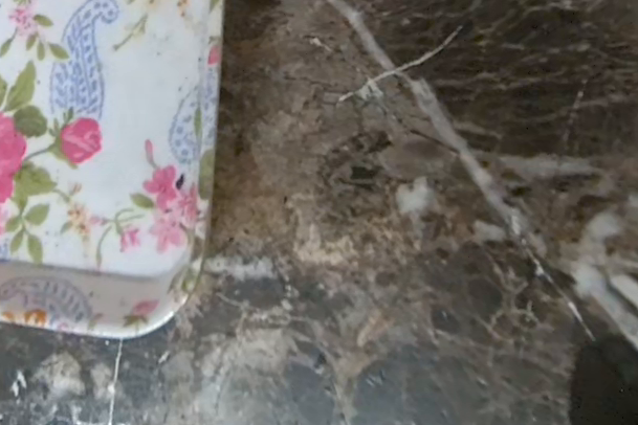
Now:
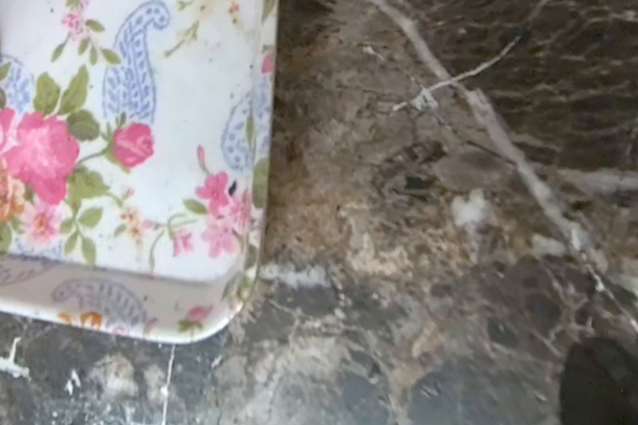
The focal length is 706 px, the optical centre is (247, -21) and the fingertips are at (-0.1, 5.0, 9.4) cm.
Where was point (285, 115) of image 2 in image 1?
[233, 107]
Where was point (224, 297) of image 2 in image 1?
[170, 291]
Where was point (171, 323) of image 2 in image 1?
[116, 318]
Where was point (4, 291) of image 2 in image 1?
out of view
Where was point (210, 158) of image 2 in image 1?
[157, 152]
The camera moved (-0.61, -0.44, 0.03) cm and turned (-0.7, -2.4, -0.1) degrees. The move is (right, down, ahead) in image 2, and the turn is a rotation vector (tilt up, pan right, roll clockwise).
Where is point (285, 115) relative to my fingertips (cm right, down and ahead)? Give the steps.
In image 1: (233, 107)
Lens distortion: small
Without the rotation = (233, 107) rotated by (0.7, 2.4, 0.1) degrees = (262, 98)
Shift in x = 262 - 285 = -23 px
Pixels from centre = 262 - 247 = 15 px
Depth = (focal length × move right - pixels from centre × move ahead) / shift = (706 × (-0.61) - 15 × 0.03) / (-23) = (-430.66 - 0.45) / (-23) = -431.11 / (-23) = 18.7 cm
Right of the camera ≈ 1.0 cm
Down from the camera ≈ 3.4 cm
Offset = (right, down, depth) - fingertips = (1.0, 3.4, 18.7) - (-0.1, 5.0, 9.4) = (1.1, -1.6, 9.3) cm
Between the fingers? no
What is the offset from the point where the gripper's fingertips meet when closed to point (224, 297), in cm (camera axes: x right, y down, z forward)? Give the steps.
In image 1: (170, 291)
Lens distortion: small
Without the rotation = (170, 291) rotated by (0.7, 2.4, 0.1) degrees = (200, 280)
Shift in x = 200 - 224 = -24 px
Pixels from centre = 200 - 247 = -47 px
Depth = (focal length × move right - pixels from centre × move ahead) / shift = (706 × (-0.61) - (-47) × 0.03) / (-24) = (-430.66 - (-1.41)) / (-24) = -429.25 / (-24) = 17.9 cm
Right of the camera ≈ -0.6 cm
Down from the camera ≈ 7.6 cm
Offset = (right, down, depth) - fingertips = (-0.6, 7.6, 17.9) - (-0.1, 5.0, 9.4) = (-0.5, 2.6, 8.5) cm
Between the fingers? no
